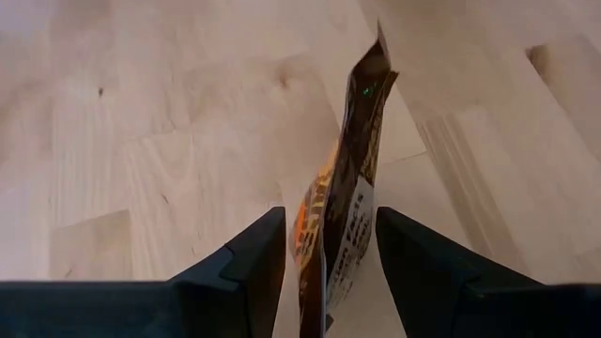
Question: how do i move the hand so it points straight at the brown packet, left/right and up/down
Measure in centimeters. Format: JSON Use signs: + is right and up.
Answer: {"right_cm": 0.3, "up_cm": 2.1}

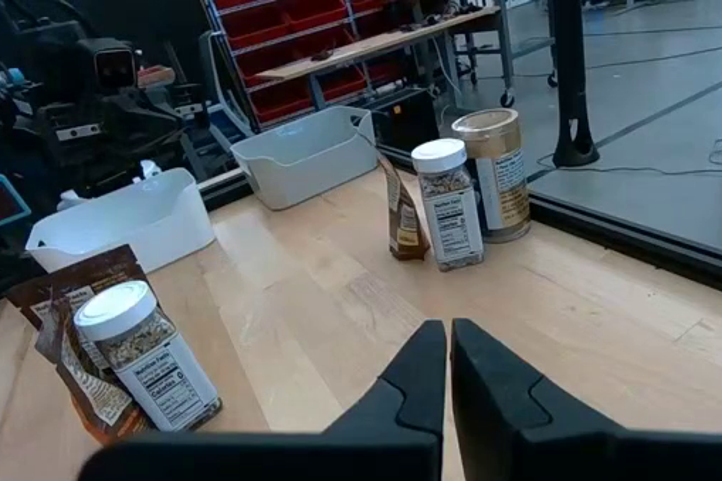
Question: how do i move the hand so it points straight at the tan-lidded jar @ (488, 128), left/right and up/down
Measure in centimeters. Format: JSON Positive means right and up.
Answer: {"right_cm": 6.1, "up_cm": 2.3}

